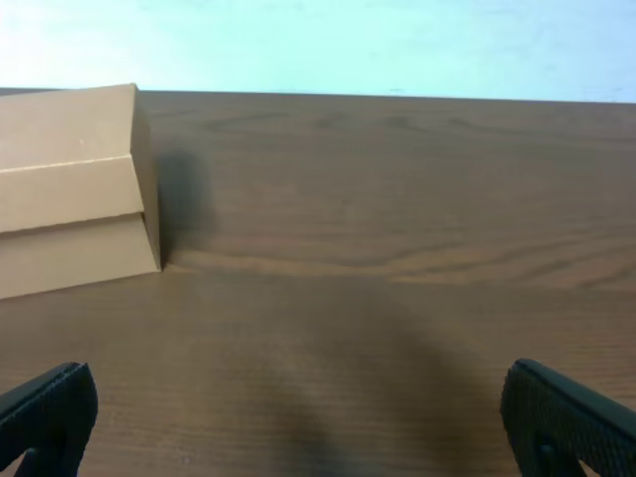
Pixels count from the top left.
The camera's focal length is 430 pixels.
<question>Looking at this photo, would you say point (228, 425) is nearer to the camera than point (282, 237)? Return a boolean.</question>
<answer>True</answer>
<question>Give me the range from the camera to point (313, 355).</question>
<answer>27.5 centimeters</answer>
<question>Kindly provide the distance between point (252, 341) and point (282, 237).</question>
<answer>10.6 centimeters</answer>
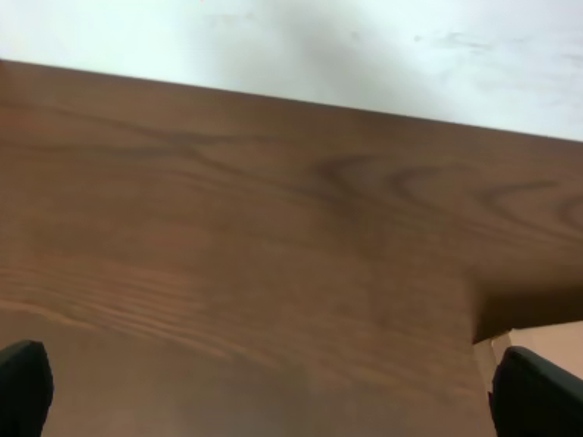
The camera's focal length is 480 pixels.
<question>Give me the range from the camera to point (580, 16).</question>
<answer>46.6 centimeters</answer>
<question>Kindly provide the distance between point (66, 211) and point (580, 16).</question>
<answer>61.9 centimeters</answer>
